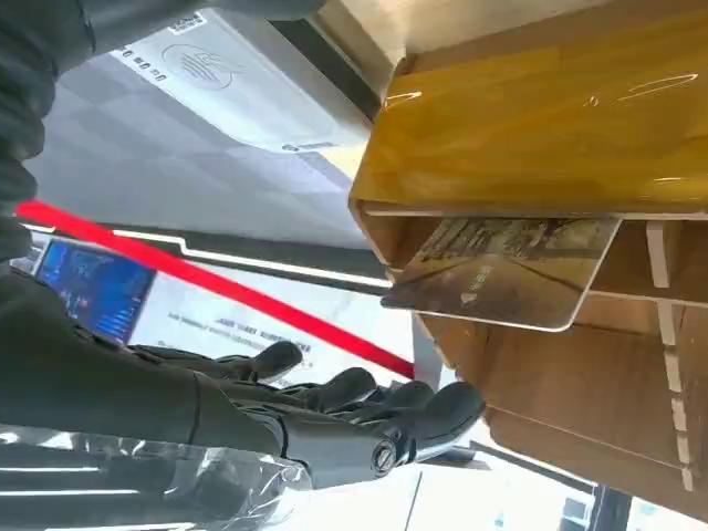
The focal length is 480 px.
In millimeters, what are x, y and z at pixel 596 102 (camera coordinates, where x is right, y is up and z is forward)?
(67, 45, 131)

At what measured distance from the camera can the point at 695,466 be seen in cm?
19.4

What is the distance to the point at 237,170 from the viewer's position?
2.89 meters

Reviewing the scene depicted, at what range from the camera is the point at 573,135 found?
133 millimetres

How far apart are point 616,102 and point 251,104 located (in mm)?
144

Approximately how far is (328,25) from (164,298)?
540.9cm

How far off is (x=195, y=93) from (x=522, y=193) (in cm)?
15.6

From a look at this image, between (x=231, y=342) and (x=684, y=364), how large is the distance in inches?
172.66

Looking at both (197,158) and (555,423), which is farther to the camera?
(197,158)

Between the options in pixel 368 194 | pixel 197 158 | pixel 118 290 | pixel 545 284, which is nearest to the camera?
pixel 545 284

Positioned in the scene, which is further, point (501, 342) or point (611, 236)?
point (501, 342)

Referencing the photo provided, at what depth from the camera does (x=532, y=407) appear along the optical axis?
0.765 feet

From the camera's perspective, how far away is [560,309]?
4.17 inches

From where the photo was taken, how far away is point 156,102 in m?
2.35

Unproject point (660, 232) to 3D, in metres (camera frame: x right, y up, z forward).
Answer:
(0.077, 0.008, 0.119)

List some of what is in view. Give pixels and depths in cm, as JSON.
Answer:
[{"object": "card", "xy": [503, 272], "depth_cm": 12.4}]

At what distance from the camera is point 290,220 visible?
357.4 cm

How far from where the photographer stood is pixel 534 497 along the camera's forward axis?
10.956ft
